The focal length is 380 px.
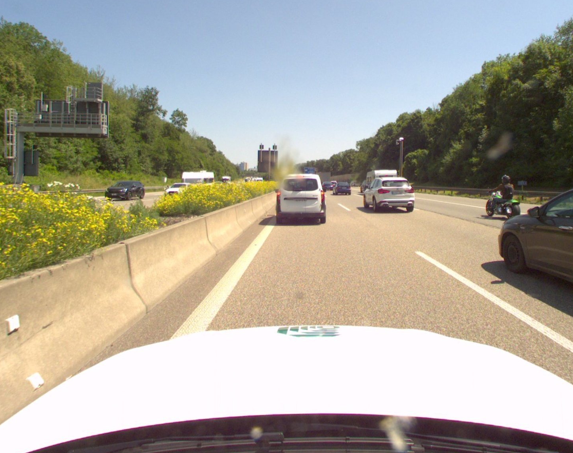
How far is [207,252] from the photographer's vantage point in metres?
7.57

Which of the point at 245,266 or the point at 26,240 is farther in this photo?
the point at 245,266

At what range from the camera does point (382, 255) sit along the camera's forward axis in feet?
25.5

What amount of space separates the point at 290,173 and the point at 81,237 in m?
9.95

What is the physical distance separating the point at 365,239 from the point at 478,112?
55.7 m

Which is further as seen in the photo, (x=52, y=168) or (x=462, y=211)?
(x=52, y=168)

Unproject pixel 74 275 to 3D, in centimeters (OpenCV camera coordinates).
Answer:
(-190, 41, 362)

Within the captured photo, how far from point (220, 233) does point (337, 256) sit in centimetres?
300

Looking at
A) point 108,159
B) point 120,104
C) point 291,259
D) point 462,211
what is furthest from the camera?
point 120,104

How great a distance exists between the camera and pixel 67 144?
51.4 m

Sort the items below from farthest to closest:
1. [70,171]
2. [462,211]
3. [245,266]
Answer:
1. [70,171]
2. [462,211]
3. [245,266]

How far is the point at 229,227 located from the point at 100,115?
100 ft

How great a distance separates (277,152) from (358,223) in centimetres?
2229

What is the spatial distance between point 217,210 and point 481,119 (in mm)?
53071

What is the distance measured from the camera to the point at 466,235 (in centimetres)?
1045

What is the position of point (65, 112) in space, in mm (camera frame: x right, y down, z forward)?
(-20486, -10512, 35681)

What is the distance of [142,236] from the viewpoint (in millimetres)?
5932

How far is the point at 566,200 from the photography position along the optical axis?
16.7ft

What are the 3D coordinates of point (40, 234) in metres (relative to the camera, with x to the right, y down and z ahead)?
(-2.14, 0.05, 3.48)

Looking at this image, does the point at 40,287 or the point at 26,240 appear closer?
the point at 40,287

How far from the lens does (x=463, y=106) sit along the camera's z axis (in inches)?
2182

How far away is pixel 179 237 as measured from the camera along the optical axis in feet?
21.0

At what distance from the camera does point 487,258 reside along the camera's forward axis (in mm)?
7320
